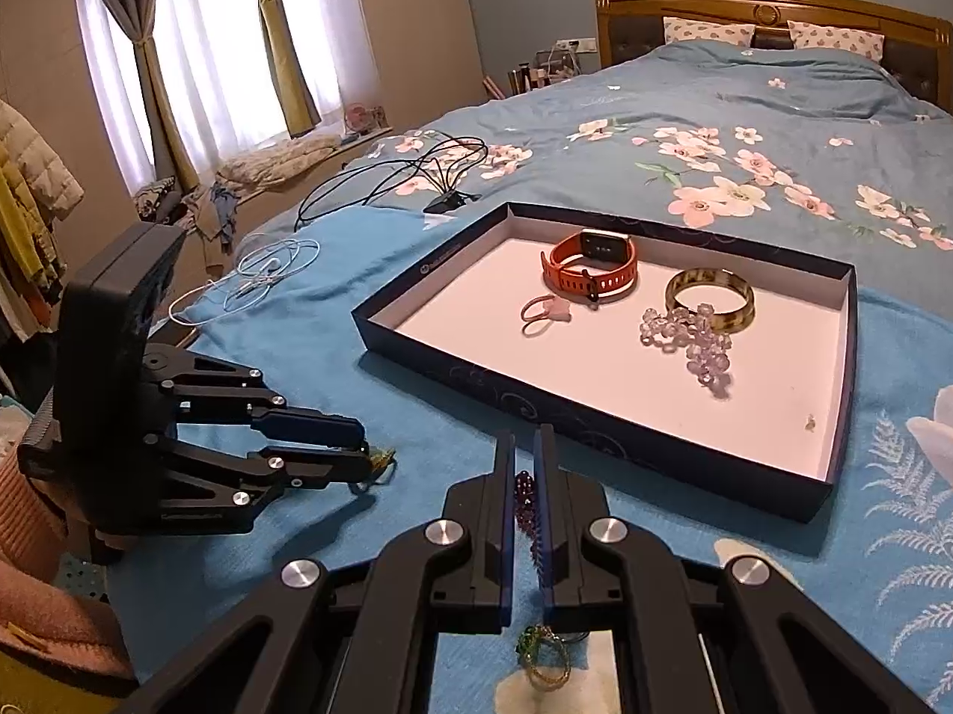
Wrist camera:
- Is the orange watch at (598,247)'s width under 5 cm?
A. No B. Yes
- A
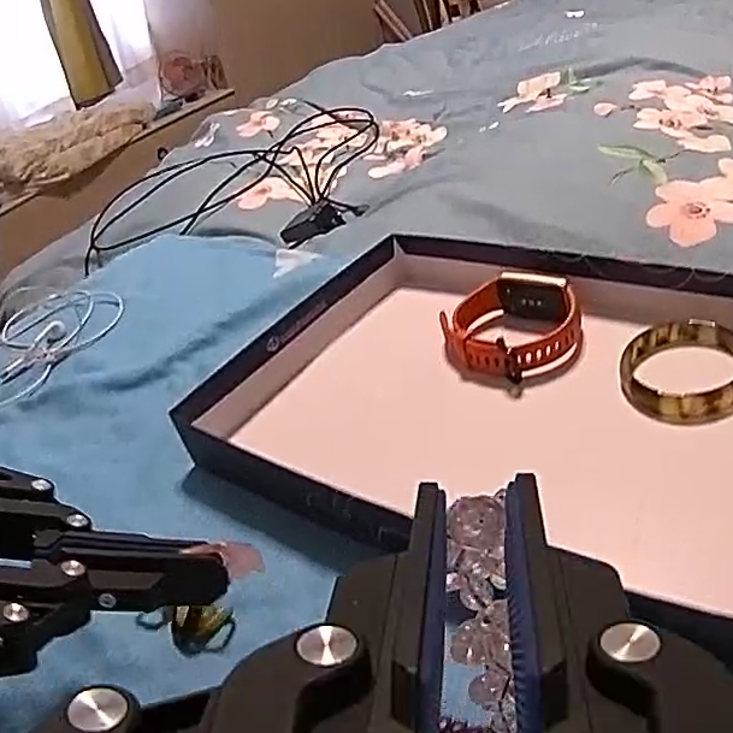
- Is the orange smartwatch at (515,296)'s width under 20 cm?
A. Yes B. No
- A
